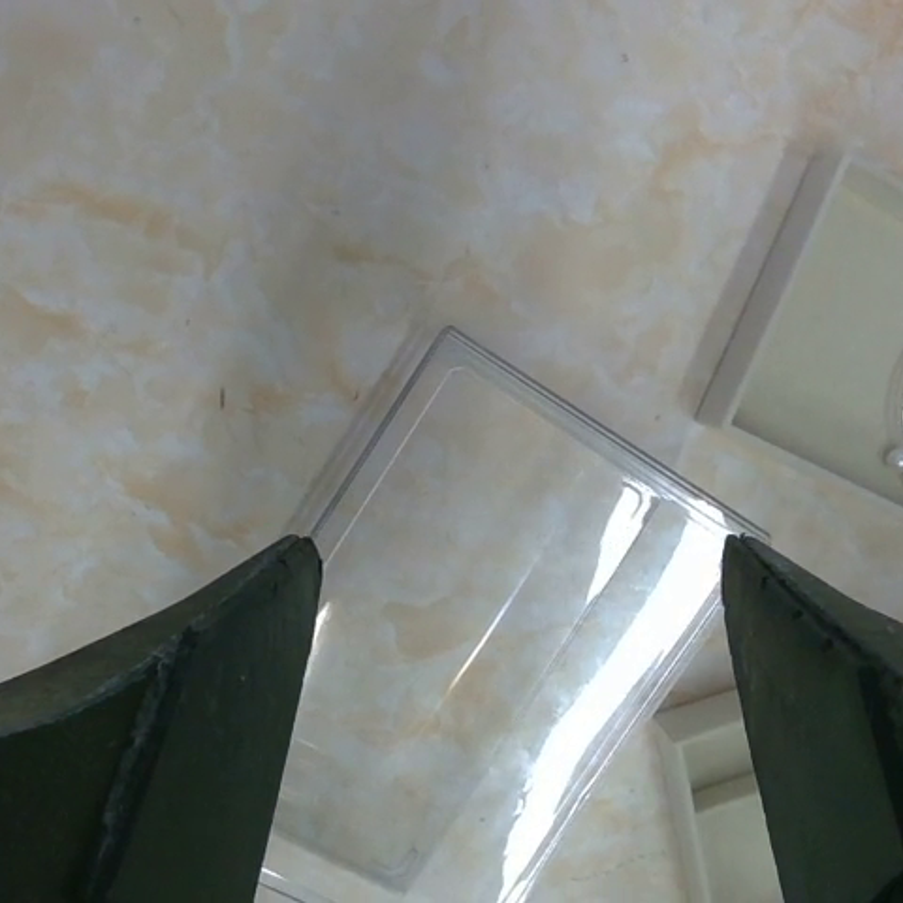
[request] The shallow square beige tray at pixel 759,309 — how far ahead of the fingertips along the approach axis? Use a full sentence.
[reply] The approach depth from the fingertips to the shallow square beige tray at pixel 759,309 is about 20.7 cm.
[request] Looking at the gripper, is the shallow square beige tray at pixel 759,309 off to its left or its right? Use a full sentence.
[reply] Relative to the gripper, the shallow square beige tray at pixel 759,309 is on the right.
